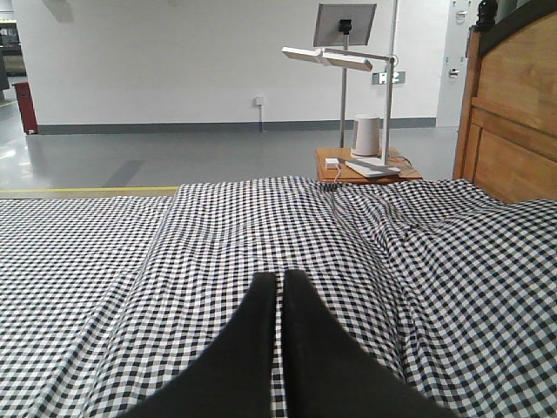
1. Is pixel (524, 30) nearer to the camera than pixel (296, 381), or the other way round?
Pixel (296, 381).
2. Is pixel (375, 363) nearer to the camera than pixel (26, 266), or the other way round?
Pixel (375, 363).
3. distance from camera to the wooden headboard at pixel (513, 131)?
Approximately 114.2 centimeters.
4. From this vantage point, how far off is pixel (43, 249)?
Approximately 116.6 centimeters.
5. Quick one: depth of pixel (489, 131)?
Approximately 130.7 centimeters.
